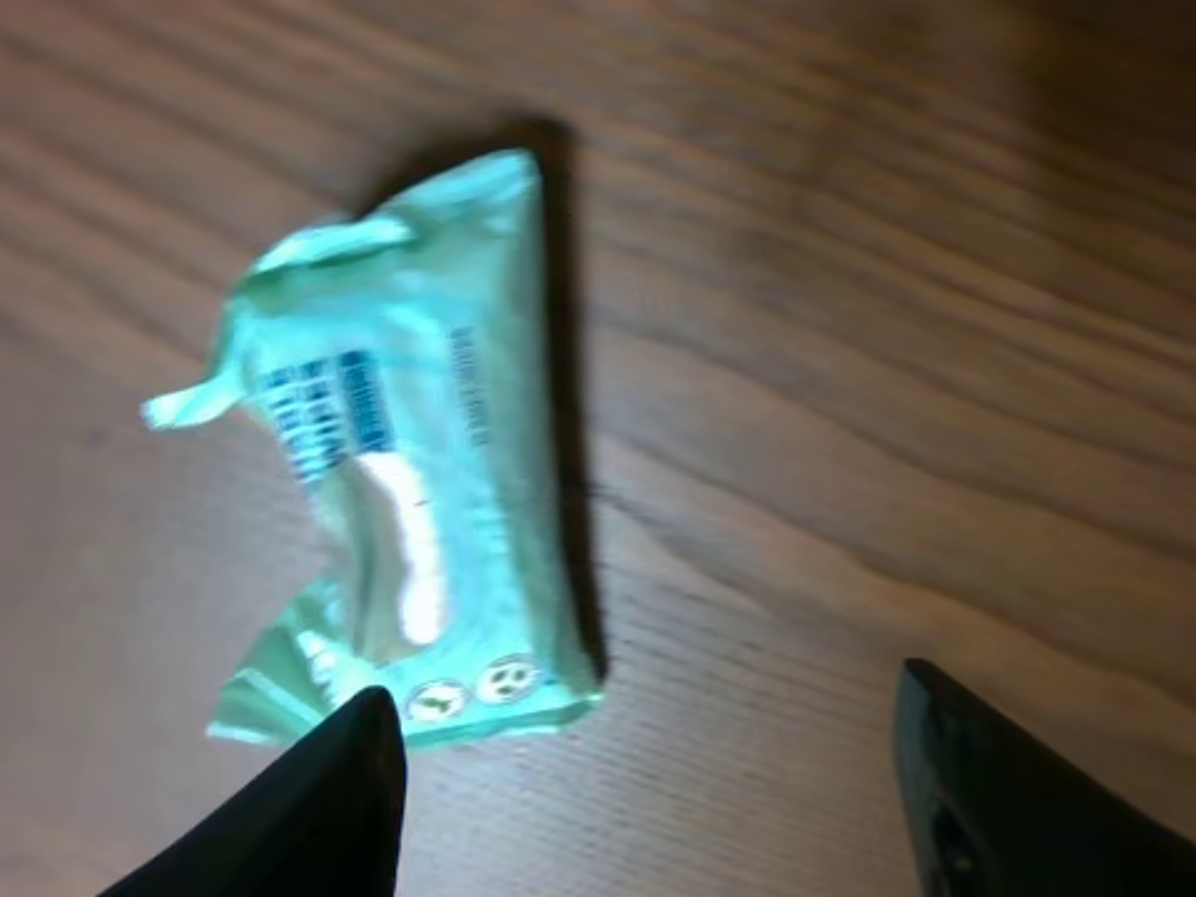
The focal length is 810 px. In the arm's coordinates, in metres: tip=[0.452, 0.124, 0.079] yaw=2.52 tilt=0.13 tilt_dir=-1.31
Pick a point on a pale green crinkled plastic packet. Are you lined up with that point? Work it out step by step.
Pale green crinkled plastic packet: pixel (379, 340)
Going straight down, the gripper lands at: (668, 472)
Offset right in the picture ≈ -0.047 m
Offset up in the picture ≈ 0.036 m
Picture right, in the arm's axes = (cos(yaw), sin(yaw)) = (cos(2.52), sin(2.52)) = (-0.813, 0.582)
Picture up, in the arm's axes = (-sin(yaw), cos(yaw)) = (-0.582, -0.813)
Move = offset right × picture right + offset up × picture up = -0.047 × (-0.813, 0.582) + 0.036 × (-0.582, -0.813) = (0.017, -0.057) m
New position = tip + move = (0.452, 0.124) + (0.017, -0.057) = (0.469, 0.067) m
Distance to move = √(0.017² + (-0.057)²) = 0.059 m
Lined up (within 0.02 m)? 0.059 ≥ 0.02, so no
